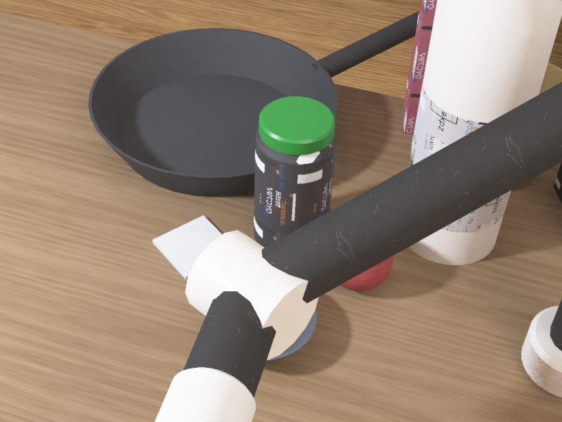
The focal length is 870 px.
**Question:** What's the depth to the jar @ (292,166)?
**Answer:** The camera is 670mm from the jar @ (292,166).

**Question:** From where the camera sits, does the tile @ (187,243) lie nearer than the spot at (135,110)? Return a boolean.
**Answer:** true

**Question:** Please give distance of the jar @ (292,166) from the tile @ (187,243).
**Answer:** 139mm

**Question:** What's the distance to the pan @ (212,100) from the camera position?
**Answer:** It's 903mm away.

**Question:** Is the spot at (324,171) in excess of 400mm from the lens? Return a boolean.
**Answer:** true

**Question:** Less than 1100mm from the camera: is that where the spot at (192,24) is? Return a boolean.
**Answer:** false

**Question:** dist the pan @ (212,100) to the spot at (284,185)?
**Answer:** 249mm or so.

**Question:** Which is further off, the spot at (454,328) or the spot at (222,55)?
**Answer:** Farther: the spot at (222,55)

